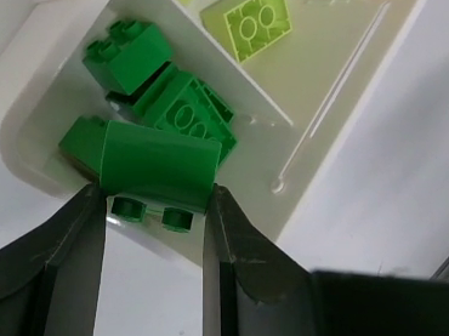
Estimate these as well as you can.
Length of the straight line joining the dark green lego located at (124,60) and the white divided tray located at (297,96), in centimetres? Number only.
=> 9.9
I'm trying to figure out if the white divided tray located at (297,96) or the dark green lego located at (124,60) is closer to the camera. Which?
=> dark green lego
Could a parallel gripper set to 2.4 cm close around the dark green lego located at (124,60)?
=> no
